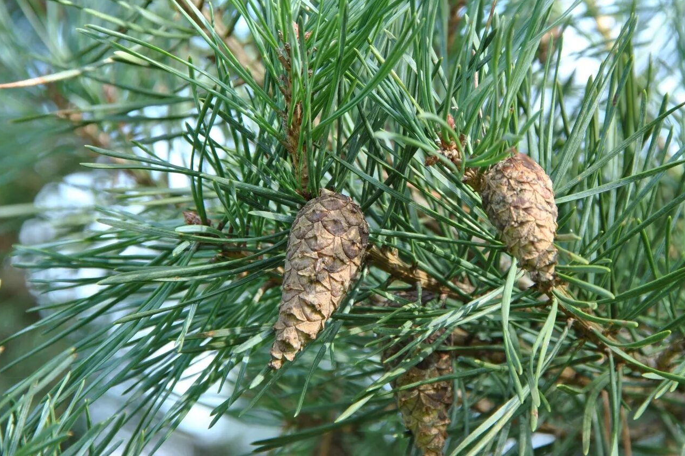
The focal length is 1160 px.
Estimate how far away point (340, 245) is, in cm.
28.1
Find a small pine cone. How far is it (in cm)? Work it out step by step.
Location: (317, 270)
Endpoints: (275, 369), (345, 196)
Size in pixels = √((345 - 275)² + (369 - 196)²) = 187 px
Actual size ≈ 4.5 cm
Depth = focal length × actual size / size in pixels = 1160 × 4.5 / 187 = 27.9 cm
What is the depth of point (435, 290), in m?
0.317
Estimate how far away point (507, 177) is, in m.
0.276
